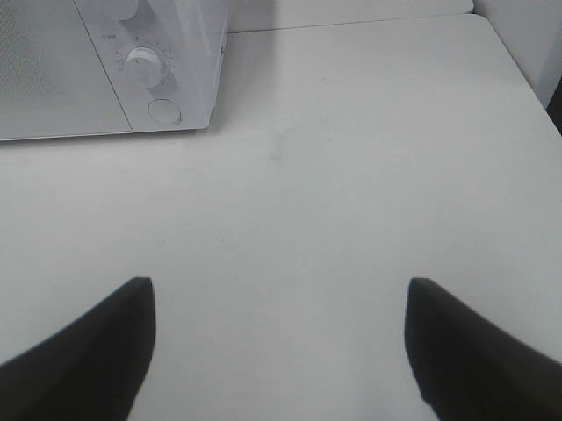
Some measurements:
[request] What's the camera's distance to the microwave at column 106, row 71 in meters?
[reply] 0.463 metres
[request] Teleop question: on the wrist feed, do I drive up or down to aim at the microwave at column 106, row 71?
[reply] up
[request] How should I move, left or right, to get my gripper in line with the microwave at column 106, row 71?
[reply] left
